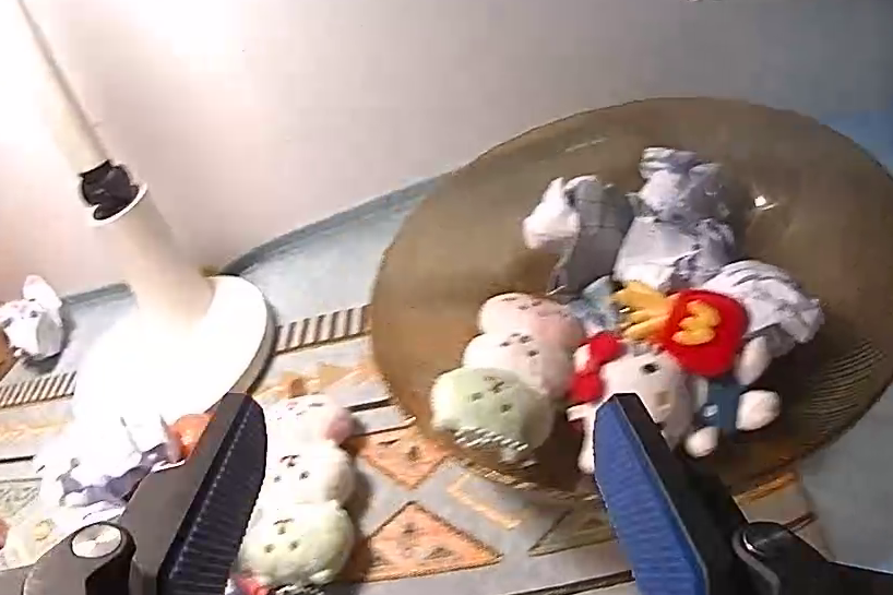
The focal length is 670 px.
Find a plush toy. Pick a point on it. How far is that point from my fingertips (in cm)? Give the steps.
Where the fingertips would meet: at (430, 420), depth ≈ 12.9 cm
Plush toy: at (492, 408), depth ≈ 27.6 cm
Forward = object depth − fingertip depth = 27.6 − 12.9 = 14.7 cm
Right of the fingertips ≈ 2.7 cm
Down from the fingertips ≈ 3.6 cm
Distance = √(forward² + right² + down²) = √(14.7² + 2.7² + 3.6²) = 15.4 cm
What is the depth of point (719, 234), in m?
0.33
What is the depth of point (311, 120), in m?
0.46
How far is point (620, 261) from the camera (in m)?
0.35
